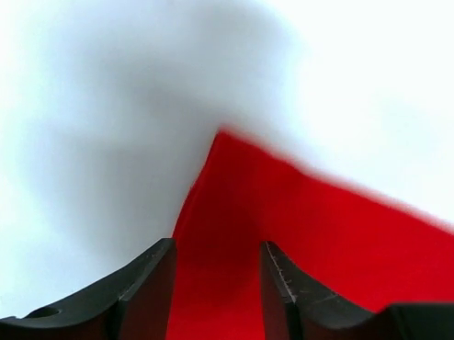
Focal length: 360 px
the red cloth at (379,255) left-right offset: right 2.9 in
the red cloth at (379,255) depth from viewpoint: 6.4 in
